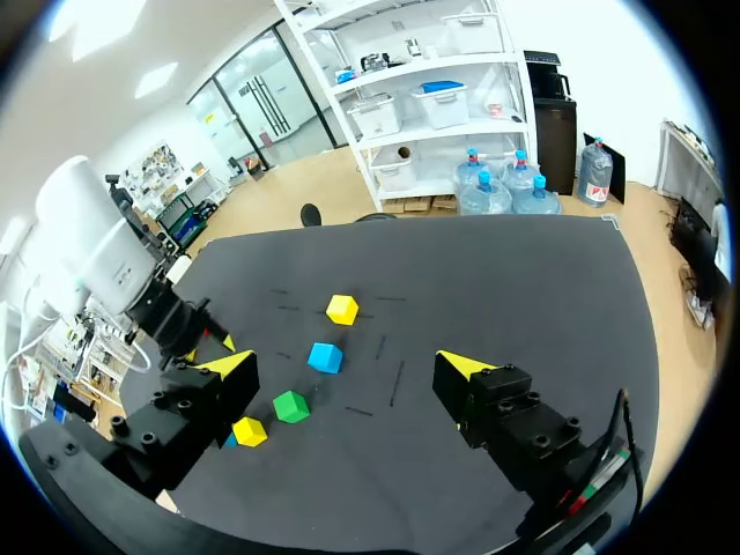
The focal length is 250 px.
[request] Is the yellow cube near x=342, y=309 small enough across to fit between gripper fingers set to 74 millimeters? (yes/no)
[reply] Yes
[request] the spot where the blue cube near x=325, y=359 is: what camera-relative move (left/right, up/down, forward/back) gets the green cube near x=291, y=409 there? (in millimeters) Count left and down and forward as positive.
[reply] -39, -57, 34
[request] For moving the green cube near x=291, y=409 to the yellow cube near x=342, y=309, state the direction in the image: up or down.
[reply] up
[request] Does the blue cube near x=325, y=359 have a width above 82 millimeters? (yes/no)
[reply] No
